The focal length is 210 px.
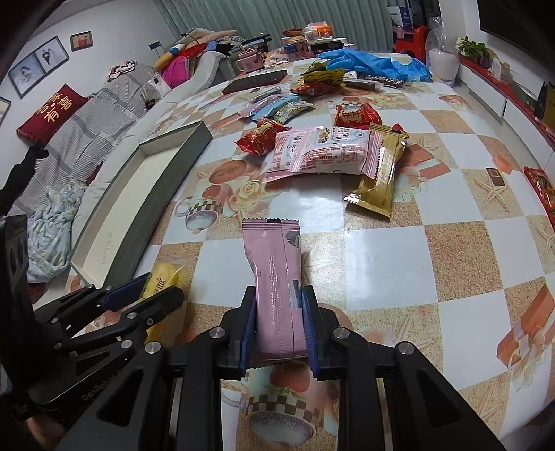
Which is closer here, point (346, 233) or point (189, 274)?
point (346, 233)

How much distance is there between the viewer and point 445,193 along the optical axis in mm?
145

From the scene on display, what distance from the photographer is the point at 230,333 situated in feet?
0.258

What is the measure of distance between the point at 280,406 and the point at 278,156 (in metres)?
0.209

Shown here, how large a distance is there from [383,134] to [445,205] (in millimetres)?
87

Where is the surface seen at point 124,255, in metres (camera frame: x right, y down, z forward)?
(-0.174, 0.020, 0.194)

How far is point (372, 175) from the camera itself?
0.498ft

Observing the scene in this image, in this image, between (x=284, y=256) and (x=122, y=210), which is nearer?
(x=284, y=256)

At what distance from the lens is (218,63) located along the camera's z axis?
1.538 m

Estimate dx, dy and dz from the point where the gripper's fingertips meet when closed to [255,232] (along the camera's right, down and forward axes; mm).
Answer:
(-16, -39, 5)

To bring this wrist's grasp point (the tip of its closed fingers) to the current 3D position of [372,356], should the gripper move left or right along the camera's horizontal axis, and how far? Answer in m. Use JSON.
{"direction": "right", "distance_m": 0.034}

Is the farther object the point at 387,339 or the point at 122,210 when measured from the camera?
the point at 122,210

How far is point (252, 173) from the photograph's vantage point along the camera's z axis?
0.746 feet

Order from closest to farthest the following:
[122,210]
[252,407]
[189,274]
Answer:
[252,407]
[189,274]
[122,210]

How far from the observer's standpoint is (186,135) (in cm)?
31.3

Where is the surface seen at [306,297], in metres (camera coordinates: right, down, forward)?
(0.013, 0.031, 0.105)

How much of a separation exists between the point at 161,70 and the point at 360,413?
7.862 ft

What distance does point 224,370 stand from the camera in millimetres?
64

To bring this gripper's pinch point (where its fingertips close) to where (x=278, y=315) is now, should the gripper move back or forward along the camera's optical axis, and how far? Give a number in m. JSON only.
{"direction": "back", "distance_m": 0.025}

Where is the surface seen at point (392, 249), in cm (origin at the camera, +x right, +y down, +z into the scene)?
(8.2, 0.9, 14.0)

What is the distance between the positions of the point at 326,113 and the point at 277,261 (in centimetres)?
23.5

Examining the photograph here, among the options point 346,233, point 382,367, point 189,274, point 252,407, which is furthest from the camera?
point 189,274

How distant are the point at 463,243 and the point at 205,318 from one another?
214mm

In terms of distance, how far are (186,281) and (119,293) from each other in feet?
0.213

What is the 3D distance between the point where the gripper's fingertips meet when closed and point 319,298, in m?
0.028

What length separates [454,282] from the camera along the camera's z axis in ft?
0.365

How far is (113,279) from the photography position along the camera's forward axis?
0.177 m
